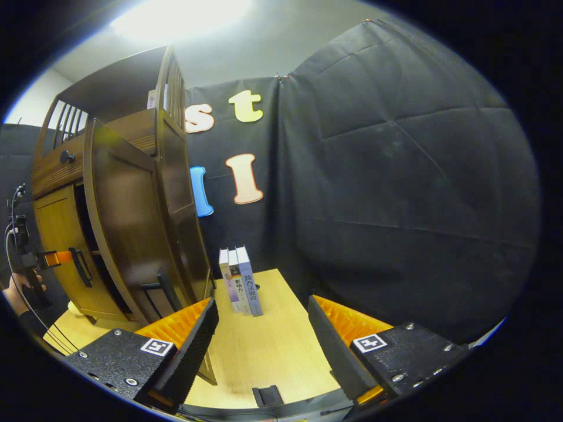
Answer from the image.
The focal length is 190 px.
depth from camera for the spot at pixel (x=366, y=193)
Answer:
Roughly 599 millimetres
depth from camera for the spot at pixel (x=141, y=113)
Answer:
Roughly 312 millimetres
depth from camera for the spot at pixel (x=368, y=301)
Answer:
Roughly 563 millimetres
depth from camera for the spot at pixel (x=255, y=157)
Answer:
Roughly 1036 millimetres
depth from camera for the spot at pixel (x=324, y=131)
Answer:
Roughly 750 millimetres
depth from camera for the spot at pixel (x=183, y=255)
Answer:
Roughly 408 millimetres
